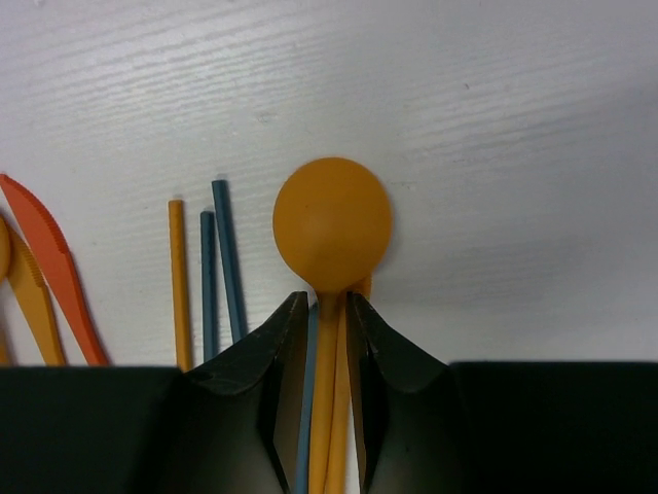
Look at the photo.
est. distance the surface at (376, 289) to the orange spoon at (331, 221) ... 3 centimetres.
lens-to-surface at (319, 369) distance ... 16 centimetres.
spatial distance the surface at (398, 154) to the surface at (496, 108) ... 3 centimetres.
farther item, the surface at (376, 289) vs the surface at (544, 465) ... The surface at (376, 289).
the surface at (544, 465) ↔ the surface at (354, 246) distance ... 11 centimetres.
